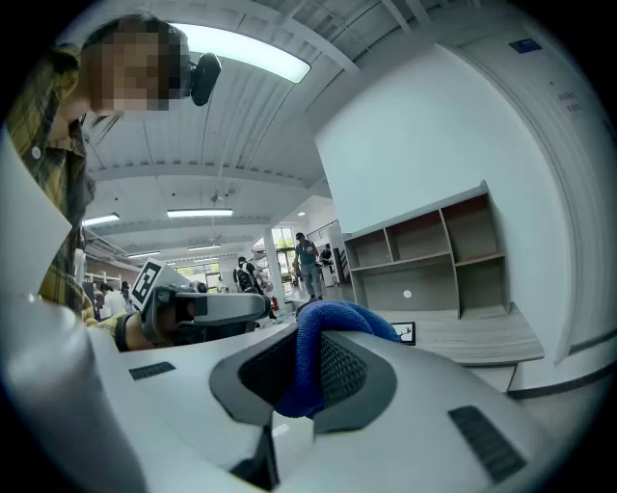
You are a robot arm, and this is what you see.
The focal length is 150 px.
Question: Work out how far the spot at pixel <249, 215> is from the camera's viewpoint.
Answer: Around 3.816 meters

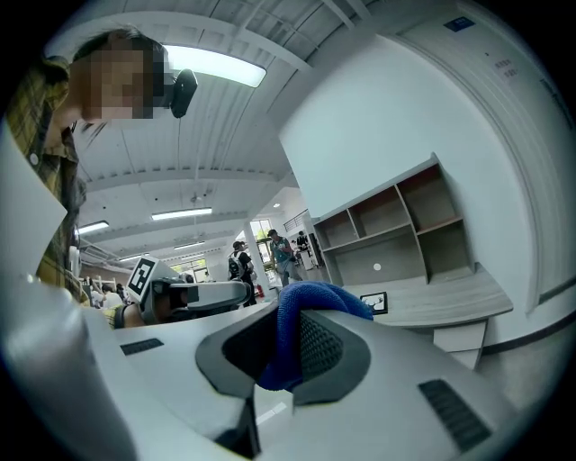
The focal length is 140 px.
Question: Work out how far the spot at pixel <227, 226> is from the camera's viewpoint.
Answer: Around 4.436 meters

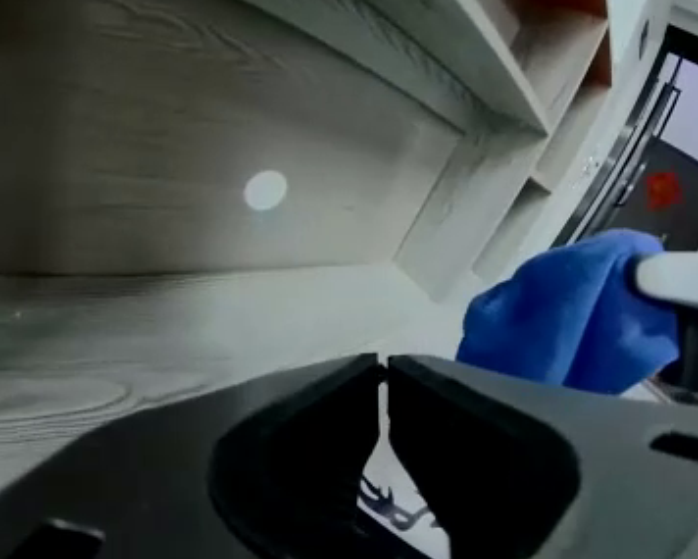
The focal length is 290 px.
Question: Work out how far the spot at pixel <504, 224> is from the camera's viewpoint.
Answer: Around 0.635 meters

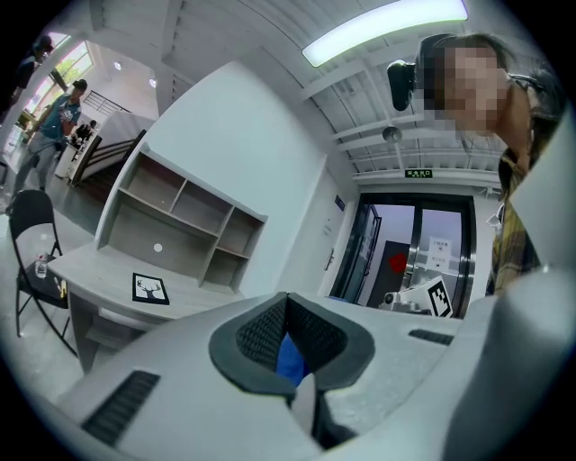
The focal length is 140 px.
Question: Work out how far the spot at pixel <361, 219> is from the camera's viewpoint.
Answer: Around 2.320 meters

